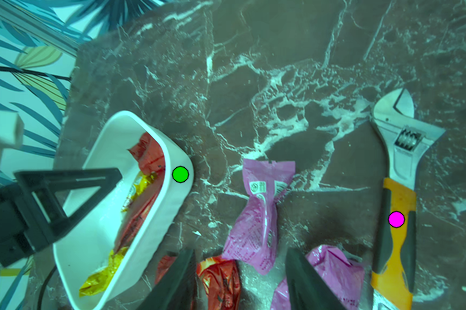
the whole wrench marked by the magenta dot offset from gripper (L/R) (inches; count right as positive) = 5.4
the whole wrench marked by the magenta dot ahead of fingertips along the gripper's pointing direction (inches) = 2.3
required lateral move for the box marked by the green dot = left
